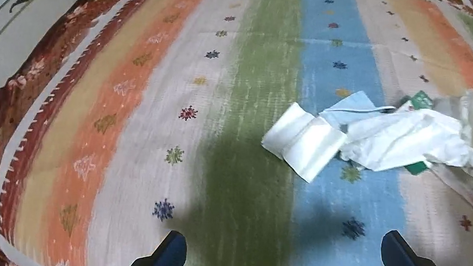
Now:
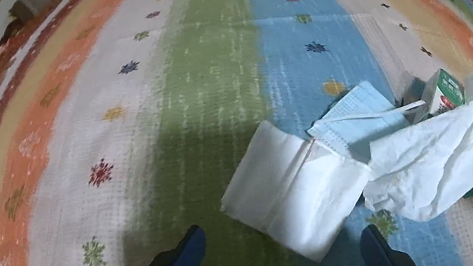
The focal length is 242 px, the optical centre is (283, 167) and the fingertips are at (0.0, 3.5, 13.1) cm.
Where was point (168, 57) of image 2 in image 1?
[240, 54]
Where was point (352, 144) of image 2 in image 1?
[342, 125]
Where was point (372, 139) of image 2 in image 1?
[353, 122]
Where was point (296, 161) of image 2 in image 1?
[306, 126]
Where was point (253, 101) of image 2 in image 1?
[290, 92]
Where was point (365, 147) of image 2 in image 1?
[349, 127]
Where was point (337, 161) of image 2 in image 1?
[329, 129]
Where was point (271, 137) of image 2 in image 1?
[296, 112]
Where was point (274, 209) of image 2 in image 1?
[289, 148]
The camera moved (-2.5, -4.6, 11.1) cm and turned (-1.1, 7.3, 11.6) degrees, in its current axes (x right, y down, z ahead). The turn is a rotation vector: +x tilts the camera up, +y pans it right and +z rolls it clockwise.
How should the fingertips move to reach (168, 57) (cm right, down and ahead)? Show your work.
In image 1: (240, 54)
Lens distortion: too large to triangulate
Estimated depth ≈ 20.0 cm
Right of the camera ≈ -11.3 cm
Down from the camera ≈ -10.8 cm
From the fingertips = (right, down, depth) − fingertips = (-11.3, -10.8, 20.0) − (0.0, 3.5, 13.1) = (-11.3, -14.3, 6.9) cm
Between the fingers? no
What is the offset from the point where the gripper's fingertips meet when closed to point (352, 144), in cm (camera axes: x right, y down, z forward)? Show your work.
In image 1: (342, 125)
Lens distortion: small
With the camera's turn undone = (342, 125) rotated by (1.1, -7.3, -11.6) degrees = (301, 113)
Disparity in x = 301 − 352 = -51 px
Pixels from centre = 301 − 283 = 18 px
Depth = (focal length × move right − pixels from centre × move ahead) ÷ disparity = (242 × (-2.5) − 18 × 11.1) ÷ (-51) = (-605 − 199.8) ÷ (-51) = -804.8 ÷ (-51) = 15.8 cm
Right of the camera ≈ 4.7 cm
Down from the camera ≈ -1.5 cm
From the fingertips = (right, down, depth) − fingertips = (4.7, -1.5, 15.8) − (0.0, 3.5, 13.1) = (4.7, -5.0, 2.7) cm
Between the fingers? no
